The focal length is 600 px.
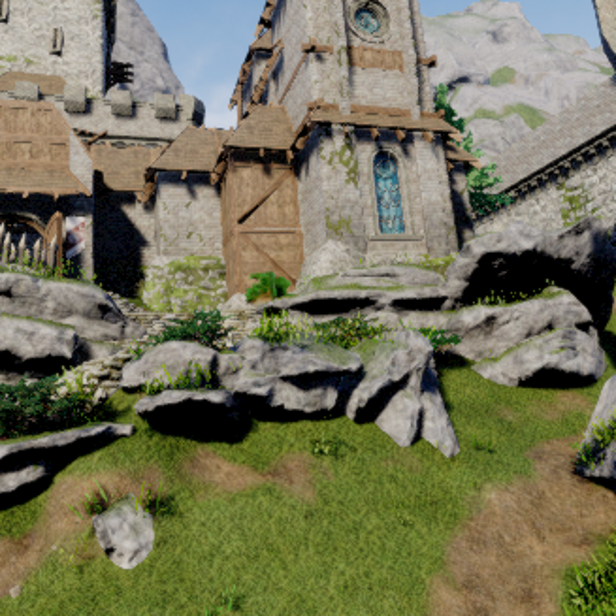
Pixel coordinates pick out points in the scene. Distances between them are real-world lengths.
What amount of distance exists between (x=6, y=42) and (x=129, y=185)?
2633cm

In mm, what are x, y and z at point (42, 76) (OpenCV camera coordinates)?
(-20619, -18364, 47552)

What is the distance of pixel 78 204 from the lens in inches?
1078

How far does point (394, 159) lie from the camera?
25979 mm

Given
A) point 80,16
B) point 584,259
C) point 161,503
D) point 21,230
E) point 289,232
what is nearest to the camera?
point 161,503

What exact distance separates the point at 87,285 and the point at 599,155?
26384mm

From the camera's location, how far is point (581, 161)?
31.9 meters

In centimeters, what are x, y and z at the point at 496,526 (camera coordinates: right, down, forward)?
(389, 439, 1248)

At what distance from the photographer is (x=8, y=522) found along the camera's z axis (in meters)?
11.6

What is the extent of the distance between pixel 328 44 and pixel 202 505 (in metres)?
20.8

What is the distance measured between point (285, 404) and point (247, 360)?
1.35 meters

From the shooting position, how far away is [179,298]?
89.8 feet

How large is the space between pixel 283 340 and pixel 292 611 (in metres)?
5.73

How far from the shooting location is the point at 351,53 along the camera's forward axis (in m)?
25.8

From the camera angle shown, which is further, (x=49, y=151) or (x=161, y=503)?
(x=49, y=151)

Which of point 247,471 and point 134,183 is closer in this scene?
point 247,471

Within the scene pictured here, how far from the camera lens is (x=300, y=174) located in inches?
1077

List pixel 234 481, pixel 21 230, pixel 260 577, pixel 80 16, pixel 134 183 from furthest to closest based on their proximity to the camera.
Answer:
pixel 80 16 > pixel 21 230 > pixel 134 183 > pixel 234 481 > pixel 260 577

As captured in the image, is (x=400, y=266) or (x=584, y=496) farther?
(x=400, y=266)

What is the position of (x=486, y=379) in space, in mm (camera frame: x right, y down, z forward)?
(5715, 2185, 18920)

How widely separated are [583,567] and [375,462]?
4.61m

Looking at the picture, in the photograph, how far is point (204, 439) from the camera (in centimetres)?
1381

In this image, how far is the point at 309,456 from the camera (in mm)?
13876
